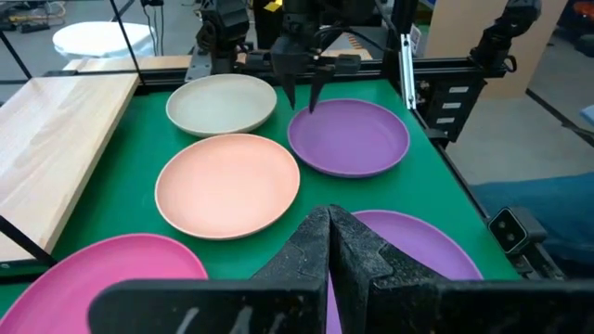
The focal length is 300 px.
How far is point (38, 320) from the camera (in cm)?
29.5
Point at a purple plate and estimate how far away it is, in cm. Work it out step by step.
Position in the image: (349, 139)
Opposite edges: (289, 138), (408, 138)
Size in pixels = 408 - 289 = 119 px
Physical size ~ 19.3 cm
Distance from the camera = focal length * physical size / size in pixels = 300 * 19.3 / 119 = 48.7 cm
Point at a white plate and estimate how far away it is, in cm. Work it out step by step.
Position in the image: (224, 103)
Opposite edges: (167, 110), (276, 98)
Size in pixels = sqrt((276 - 167)**2 + (110 - 98)**2) = 110 px
Physical size ~ 19.2 cm
Distance from the camera = focal length * physical size / size in pixels = 300 * 19.2 / 110 = 52.4 cm
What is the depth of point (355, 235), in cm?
8.0
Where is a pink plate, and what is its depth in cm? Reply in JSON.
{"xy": [128, 256], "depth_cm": 35.0}
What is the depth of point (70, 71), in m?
0.632
